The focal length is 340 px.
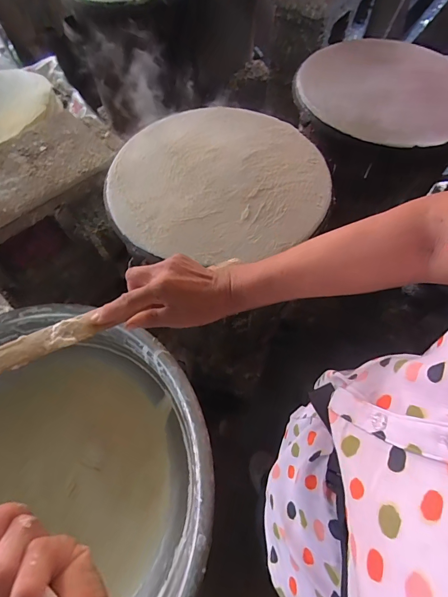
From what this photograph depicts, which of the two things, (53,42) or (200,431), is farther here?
(53,42)

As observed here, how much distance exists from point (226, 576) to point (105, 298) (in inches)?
33.91

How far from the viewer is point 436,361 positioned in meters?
0.251

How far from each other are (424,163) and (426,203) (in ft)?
1.618

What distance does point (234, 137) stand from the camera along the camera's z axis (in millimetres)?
615

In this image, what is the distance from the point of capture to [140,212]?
545 mm

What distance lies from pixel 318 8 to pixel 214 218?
82.0cm

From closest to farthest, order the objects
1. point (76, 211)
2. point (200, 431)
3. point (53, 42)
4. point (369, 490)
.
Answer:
1. point (369, 490)
2. point (200, 431)
3. point (76, 211)
4. point (53, 42)

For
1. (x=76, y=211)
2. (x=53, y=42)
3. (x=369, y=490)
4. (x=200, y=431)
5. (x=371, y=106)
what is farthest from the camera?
(x=53, y=42)

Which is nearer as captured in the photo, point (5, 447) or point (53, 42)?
point (5, 447)

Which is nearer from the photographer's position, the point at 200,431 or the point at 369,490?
the point at 369,490

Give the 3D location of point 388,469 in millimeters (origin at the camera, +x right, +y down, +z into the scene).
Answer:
(109, 112, 241)

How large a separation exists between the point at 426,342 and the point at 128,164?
918 millimetres

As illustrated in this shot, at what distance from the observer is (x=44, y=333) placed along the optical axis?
0.340 meters

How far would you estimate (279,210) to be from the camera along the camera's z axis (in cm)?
55.0

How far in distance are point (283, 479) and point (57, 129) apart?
77.1cm

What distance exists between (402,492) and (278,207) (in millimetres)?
424

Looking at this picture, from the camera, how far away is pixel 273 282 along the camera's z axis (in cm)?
35.2

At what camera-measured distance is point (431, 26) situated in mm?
1583

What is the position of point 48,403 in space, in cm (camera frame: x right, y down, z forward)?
(-37.3, 21.8, 74.6)

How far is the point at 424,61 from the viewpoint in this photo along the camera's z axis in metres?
0.730

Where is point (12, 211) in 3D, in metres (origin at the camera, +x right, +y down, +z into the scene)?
(-0.386, -0.161, 0.609)

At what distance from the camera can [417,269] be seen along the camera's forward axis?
30.9 cm
